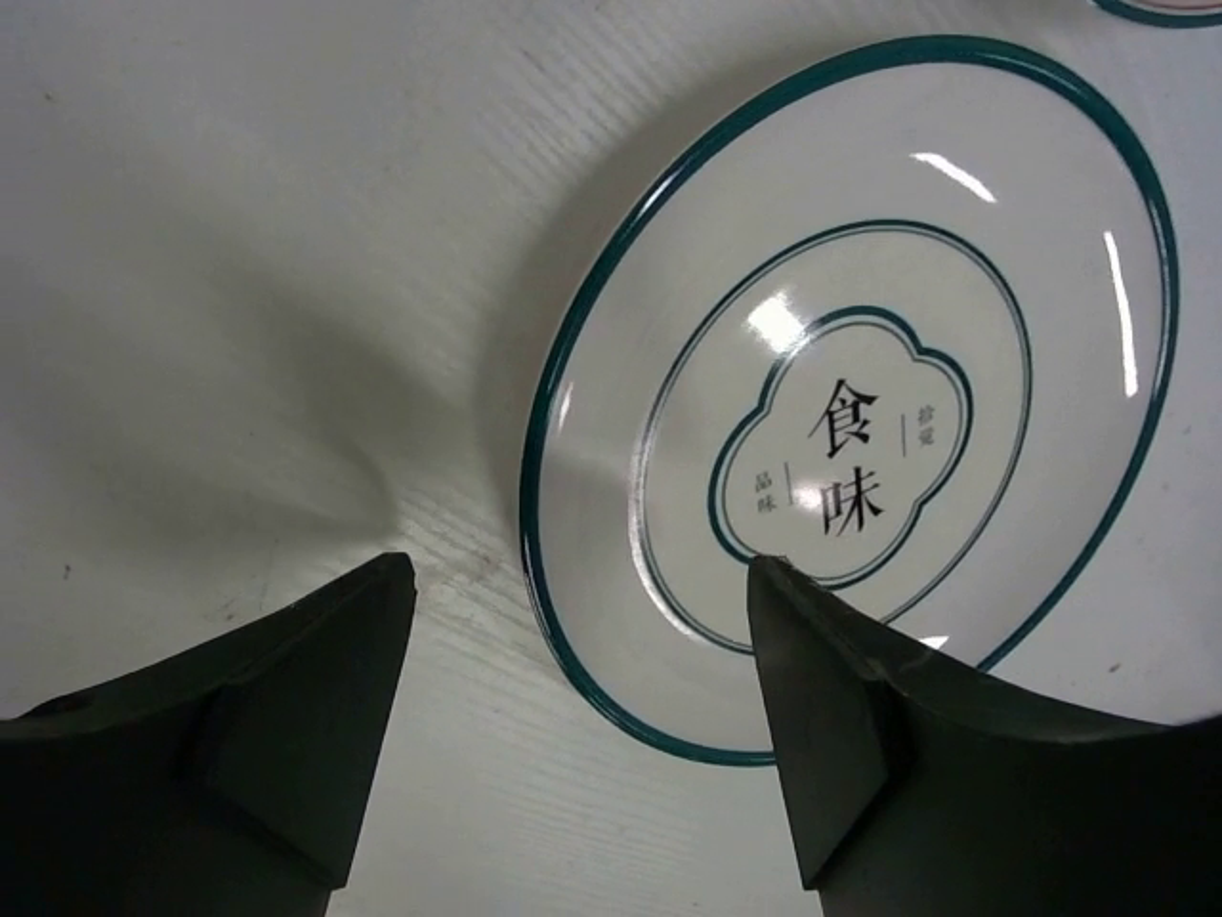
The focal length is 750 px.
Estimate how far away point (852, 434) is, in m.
0.189
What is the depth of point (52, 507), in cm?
13.4
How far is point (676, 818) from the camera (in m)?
0.231
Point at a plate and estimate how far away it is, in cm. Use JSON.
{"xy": [867, 344], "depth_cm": 17.9}
